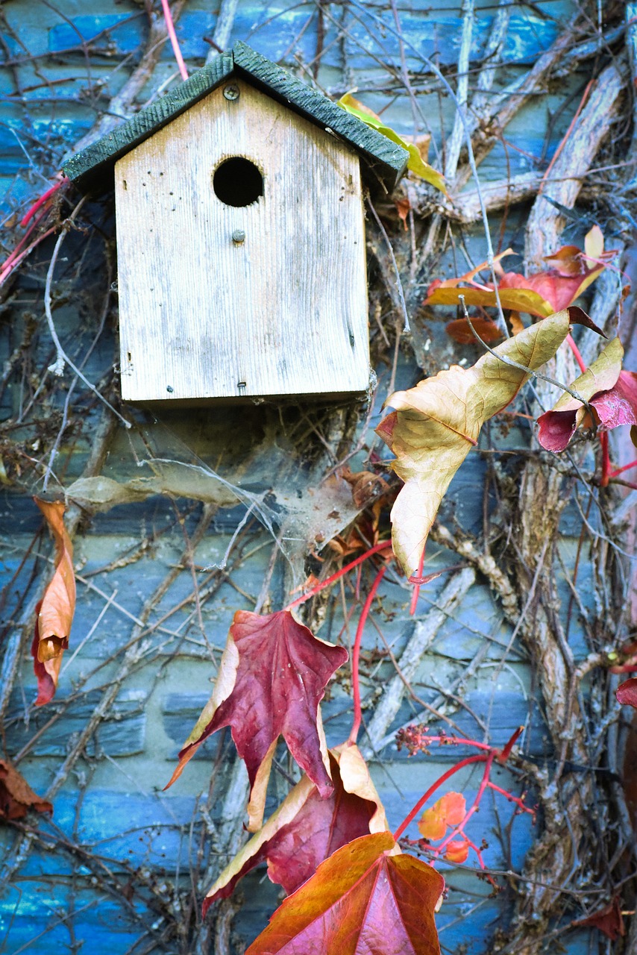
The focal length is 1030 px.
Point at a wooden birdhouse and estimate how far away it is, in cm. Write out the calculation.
Location: (242, 235)
Edges: (239, 43), (242, 395)
Apparent size = √((242 − 239)² + (395 − 43)²) = 352 px
True size ≈ 23.4 cm
Depth = focal length × true size / apparent size = 1030 × 23.4 / 352 = 68.5 cm
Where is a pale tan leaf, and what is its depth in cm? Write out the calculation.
Location: (453, 426)
Edges: (392, 542), (565, 310)
Apparent size = √((565 − 392)² + (542 − 310)²) = 289 px
True size ≈ 17.9 cm
Depth = focal length × true size / apparent size = 1030 × 17.9 / 289 = 63.8 cm
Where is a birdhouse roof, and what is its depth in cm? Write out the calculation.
Location: (262, 79)
Edges: (65, 163), (406, 151)
Apparent size = √((406 − 65)² + (163 − 151)²) = 341 px
True size ≈ 22.4 cm
Depth = focal length × true size / apparent size = 1030 × 22.4 / 341 = 67.7 cm
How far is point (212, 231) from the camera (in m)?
0.685
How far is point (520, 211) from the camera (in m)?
0.877
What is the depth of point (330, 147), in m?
0.697
